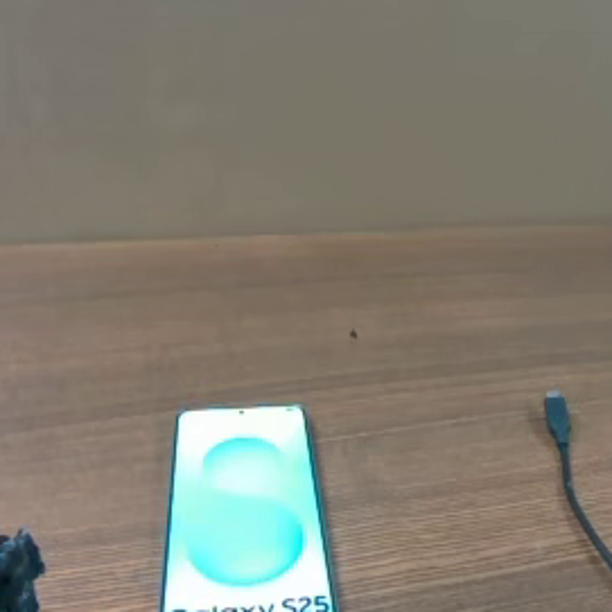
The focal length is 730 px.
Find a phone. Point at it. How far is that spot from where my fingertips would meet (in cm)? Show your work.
Where the fingertips would meet: at (377, 577), depth ≈ 9.5 cm
Phone: at (245, 599), depth ≈ 29.2 cm
Forward = object depth − fingertip depth = 29.2 − 9.5 = 19.7 cm
Right of the fingertips ≈ -5.5 cm
Down from the fingertips ≈ 7.9 cm
Straight-line distance = √(forward² + right² + down²) = √(19.7² + (-5.5)² + 7.9²) = 21.9 cm
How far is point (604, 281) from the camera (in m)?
0.595
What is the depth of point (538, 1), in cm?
59.2
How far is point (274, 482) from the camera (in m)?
0.352
